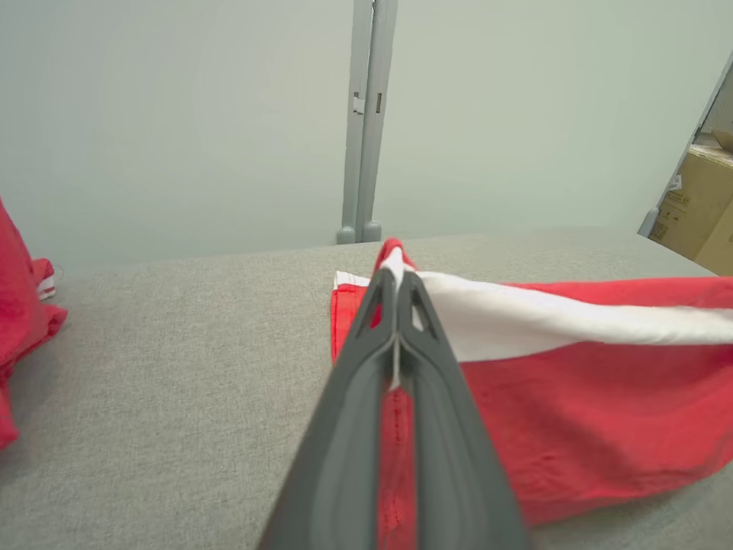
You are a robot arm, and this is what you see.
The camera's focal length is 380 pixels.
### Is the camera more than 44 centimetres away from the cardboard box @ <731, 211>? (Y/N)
Y.

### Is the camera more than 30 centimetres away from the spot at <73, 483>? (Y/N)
N.

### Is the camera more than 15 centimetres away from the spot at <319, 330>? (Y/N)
Y.

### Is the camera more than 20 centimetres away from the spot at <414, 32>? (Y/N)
Y.

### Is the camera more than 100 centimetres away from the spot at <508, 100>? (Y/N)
N.

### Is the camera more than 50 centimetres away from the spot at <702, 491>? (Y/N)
N.

